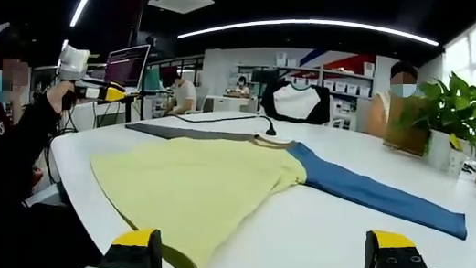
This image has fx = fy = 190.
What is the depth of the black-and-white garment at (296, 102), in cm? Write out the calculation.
Physical size ≈ 46.4 cm
Opposite edges: (262, 97), (329, 107)
Size in the image = √((329 − 262)² + (107 − 97)²) = 68 px
Depth = focal length × physical size ÷ size in the image = 190 × 46.4 ÷ 68 = 129.6 cm
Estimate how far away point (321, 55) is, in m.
4.864
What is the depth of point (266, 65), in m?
5.404
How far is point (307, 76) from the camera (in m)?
5.044
